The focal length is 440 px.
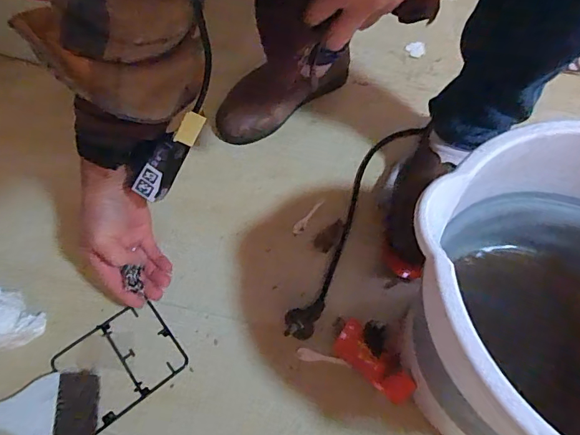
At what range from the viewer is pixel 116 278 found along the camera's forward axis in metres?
0.452

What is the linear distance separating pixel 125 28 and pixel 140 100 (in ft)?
0.169

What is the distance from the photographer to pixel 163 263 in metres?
0.475

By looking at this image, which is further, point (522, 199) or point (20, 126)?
point (20, 126)

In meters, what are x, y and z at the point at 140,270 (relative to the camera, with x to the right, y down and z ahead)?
(-0.163, 0.058, 0.464)

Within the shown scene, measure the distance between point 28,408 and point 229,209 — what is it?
315mm

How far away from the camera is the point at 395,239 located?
1.837 feet

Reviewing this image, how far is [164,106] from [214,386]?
309 millimetres

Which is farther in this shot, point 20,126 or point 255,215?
point 20,126

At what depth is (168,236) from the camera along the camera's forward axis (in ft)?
1.766

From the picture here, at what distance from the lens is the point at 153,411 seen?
17.87 inches

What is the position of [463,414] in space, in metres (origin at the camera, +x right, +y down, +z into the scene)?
(0.150, 0.171, 0.400)

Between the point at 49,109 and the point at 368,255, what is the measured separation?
542 mm

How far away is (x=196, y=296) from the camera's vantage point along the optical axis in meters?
0.517

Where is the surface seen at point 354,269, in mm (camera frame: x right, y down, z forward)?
(78, 64, 548)

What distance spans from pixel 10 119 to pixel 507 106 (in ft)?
2.376

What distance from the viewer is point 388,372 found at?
485 millimetres

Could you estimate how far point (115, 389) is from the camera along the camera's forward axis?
0.456 meters

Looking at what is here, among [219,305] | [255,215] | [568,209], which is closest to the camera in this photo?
[568,209]

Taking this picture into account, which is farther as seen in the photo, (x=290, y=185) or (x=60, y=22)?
(x=290, y=185)

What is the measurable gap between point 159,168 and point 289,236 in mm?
230

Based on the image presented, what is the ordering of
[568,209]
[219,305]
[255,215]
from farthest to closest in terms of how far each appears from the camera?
[255,215] → [219,305] → [568,209]

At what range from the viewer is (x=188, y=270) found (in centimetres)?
52.8
